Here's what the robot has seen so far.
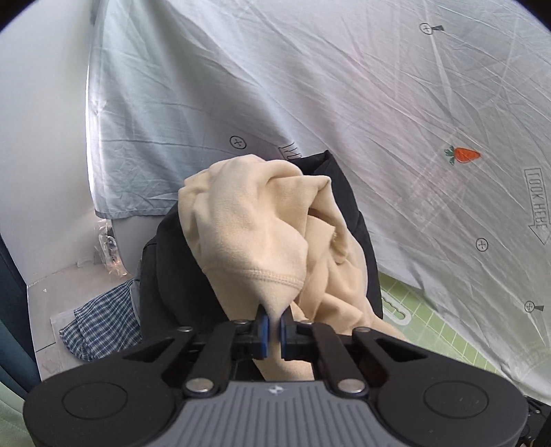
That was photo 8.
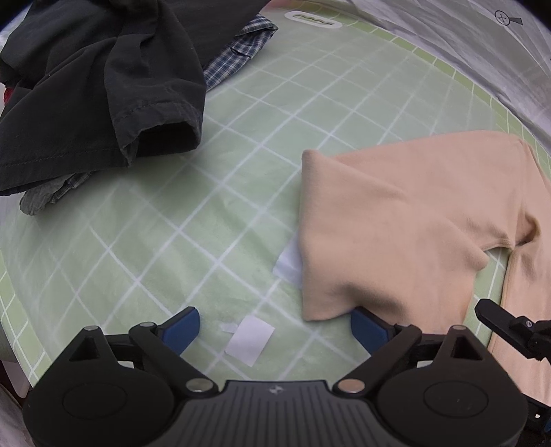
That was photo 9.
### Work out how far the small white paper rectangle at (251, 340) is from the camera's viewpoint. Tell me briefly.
Depth: 0.148 metres.

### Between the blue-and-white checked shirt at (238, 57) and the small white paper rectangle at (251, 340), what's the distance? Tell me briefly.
Just about 0.272 metres.

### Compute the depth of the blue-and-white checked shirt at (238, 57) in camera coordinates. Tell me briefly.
Roughly 0.217 metres.

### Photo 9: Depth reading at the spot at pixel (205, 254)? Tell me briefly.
Roughly 0.165 metres.

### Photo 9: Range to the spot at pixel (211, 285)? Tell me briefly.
Depth: 0.158 metres.

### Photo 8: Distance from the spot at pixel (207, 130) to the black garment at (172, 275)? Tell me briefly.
0.247 metres

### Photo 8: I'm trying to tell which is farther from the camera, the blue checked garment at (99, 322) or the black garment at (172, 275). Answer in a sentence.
The blue checked garment is more distant.

